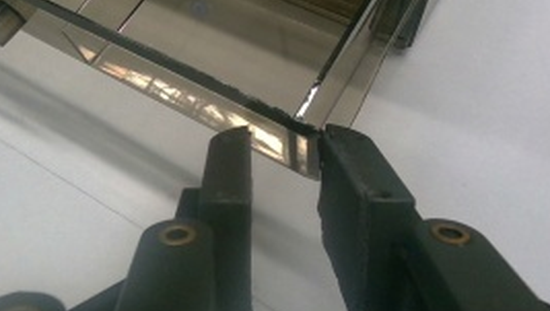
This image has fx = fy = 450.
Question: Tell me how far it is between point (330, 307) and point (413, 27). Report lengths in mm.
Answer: 99 mm

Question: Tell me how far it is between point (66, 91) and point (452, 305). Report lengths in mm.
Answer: 157 mm

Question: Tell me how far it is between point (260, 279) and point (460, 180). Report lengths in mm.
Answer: 71 mm

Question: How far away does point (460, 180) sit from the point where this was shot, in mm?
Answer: 148 mm

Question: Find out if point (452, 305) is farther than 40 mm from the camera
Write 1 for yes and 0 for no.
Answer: 1

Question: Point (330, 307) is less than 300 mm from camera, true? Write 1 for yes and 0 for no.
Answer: 1

